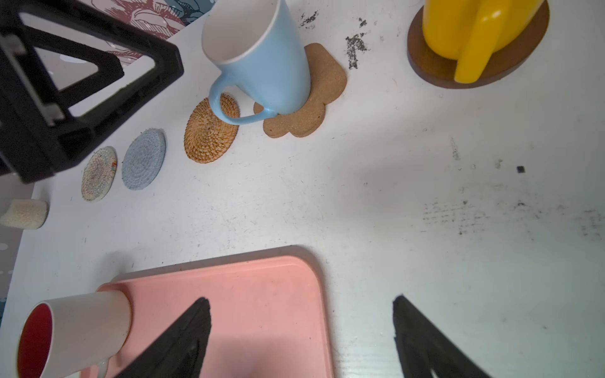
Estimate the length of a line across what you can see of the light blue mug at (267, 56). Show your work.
Actual size ≈ 8.8 cm
Edge pixels: (214, 64), (304, 52)
Size in the image = √((304 - 214)² + (64 - 52)²) = 91 px
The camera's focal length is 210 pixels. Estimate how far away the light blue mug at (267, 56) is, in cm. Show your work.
Depth = focal length × actual size / size in the image = 210 × 8.8 / 91 = 20.3 cm
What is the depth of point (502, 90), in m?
0.191
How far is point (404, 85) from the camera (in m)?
0.227
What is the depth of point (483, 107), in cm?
19.4
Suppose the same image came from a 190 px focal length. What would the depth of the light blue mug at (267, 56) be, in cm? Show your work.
Depth = focal length × actual size / size in the image = 190 × 8.8 / 91 = 18.4 cm
